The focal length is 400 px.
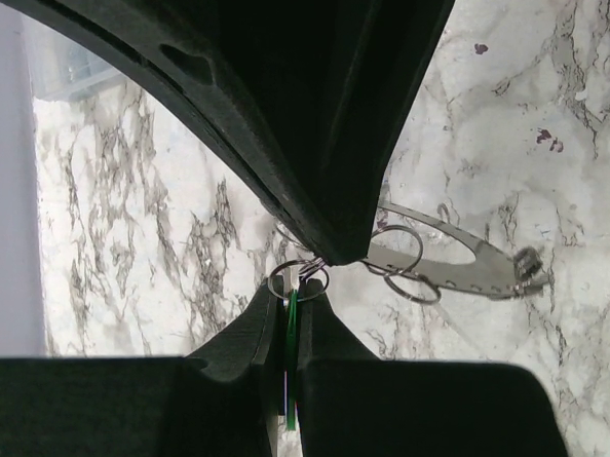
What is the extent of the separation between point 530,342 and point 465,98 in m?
0.192

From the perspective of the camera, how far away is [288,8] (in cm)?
8.0

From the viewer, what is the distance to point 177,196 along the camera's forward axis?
447 millimetres

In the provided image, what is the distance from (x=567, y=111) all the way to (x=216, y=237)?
1.076 ft

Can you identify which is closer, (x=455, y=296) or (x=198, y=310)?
(x=455, y=296)

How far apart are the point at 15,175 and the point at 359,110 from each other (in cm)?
60.9

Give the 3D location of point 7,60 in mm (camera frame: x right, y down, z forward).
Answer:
(-391, -221, 537)

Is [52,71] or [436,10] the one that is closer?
[436,10]

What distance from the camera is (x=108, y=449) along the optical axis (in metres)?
0.030

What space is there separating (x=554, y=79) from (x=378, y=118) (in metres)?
0.239

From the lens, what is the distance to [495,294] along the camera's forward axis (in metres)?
0.307

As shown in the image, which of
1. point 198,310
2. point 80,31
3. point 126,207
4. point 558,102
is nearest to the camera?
point 80,31

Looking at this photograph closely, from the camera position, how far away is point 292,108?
89mm

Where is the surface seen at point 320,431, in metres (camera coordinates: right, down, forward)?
(0.001, 0.016, 0.031)

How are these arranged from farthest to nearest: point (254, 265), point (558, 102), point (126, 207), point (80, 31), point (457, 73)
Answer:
point (126, 207)
point (254, 265)
point (457, 73)
point (558, 102)
point (80, 31)

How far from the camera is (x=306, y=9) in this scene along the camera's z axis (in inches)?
3.29

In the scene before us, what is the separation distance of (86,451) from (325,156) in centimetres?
8.2

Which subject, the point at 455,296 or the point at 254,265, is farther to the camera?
the point at 254,265

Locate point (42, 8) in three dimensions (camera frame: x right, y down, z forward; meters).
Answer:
(-0.045, -0.037, 0.070)

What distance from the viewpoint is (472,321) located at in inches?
12.45

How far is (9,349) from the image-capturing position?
0.563 m

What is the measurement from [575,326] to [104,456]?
33.5 cm

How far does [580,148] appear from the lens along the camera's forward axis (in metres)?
0.273
